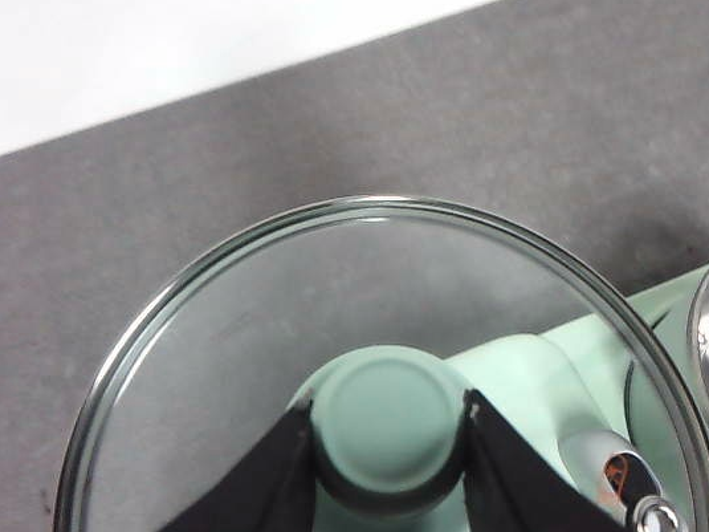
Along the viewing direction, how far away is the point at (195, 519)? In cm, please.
Approximately 8.0 centimeters

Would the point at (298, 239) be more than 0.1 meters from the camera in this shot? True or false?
True

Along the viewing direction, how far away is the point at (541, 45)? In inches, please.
Approximately 20.5 inches

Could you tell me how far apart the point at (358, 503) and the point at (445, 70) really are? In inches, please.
Approximately 18.5 inches

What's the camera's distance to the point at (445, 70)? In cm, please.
Approximately 51.6 centimeters

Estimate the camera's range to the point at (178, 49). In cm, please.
Approximately 47.6 centimeters

